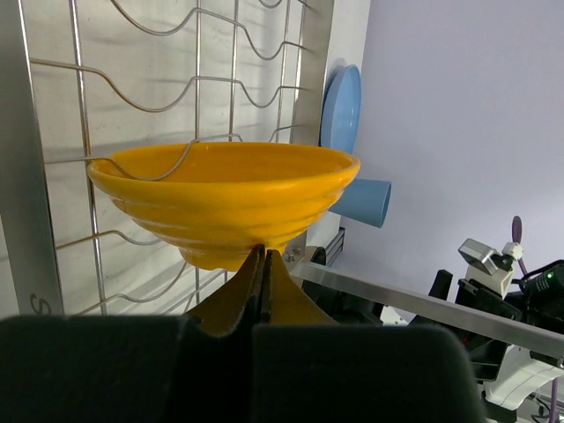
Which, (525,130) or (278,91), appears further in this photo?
(525,130)

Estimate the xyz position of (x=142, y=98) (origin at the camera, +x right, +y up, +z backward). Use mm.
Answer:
(-96, 80, -237)

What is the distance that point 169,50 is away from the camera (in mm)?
250

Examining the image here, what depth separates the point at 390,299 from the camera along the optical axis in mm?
358

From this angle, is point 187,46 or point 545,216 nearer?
point 187,46

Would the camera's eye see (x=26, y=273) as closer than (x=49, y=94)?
Yes

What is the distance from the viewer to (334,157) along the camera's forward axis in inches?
7.60

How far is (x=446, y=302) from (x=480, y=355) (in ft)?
0.510

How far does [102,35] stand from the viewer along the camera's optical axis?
20.1 centimetres

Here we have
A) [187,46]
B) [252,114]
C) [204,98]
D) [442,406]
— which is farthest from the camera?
[252,114]

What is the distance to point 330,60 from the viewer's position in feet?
1.877

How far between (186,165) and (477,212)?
2.574 feet

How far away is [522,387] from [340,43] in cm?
66.1

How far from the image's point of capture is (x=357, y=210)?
61.8cm

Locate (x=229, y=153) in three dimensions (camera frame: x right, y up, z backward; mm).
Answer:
(-33, 38, -220)

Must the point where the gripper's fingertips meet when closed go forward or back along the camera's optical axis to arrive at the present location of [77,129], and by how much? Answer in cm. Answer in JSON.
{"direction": "forward", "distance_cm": 5.0}

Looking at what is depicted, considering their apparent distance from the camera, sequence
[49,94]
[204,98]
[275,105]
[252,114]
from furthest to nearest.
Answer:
[275,105] > [252,114] > [204,98] > [49,94]

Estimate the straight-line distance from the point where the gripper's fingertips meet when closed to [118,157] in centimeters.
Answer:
9.8

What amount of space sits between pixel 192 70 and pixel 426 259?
790 millimetres

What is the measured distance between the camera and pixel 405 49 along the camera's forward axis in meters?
0.766

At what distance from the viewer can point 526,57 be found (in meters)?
0.679

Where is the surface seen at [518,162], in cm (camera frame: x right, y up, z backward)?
(51.3, 11.1, -73.6)

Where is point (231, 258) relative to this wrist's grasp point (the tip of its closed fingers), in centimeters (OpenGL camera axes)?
(-1.6, -0.2, -0.4)

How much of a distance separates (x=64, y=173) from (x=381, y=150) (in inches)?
30.17

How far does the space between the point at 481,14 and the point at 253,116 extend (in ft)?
2.007

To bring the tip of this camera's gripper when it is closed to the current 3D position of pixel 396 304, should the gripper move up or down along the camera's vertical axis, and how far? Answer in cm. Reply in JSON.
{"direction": "down", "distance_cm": 7.6}

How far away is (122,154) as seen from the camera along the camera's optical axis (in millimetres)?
184
